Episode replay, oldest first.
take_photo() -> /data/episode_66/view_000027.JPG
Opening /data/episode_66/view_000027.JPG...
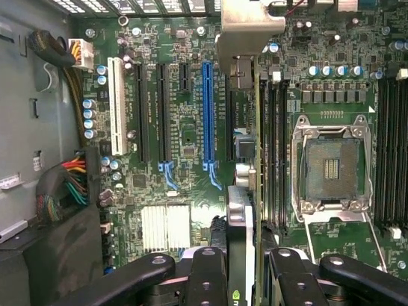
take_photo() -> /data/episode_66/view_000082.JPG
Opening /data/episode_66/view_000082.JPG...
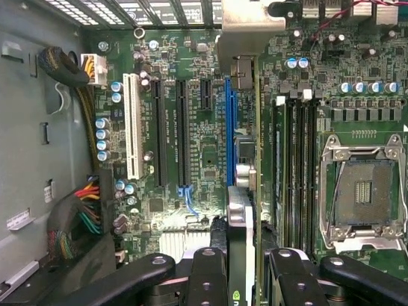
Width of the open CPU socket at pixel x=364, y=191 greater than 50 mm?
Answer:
Yes.
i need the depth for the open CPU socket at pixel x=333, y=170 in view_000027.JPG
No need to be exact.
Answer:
280 mm.
